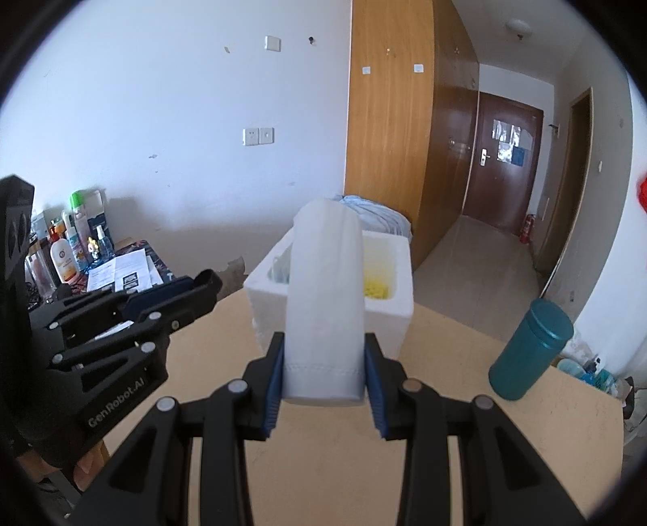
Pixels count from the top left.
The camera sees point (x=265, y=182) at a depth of 119.1 centimetres.
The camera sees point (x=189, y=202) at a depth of 90.9 centimetres.
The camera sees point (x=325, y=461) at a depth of 22.8 centimetres.
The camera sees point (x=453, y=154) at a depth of 182.5 centimetres.
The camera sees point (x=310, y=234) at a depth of 13.0 centimetres.
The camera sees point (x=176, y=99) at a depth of 64.7 centimetres.
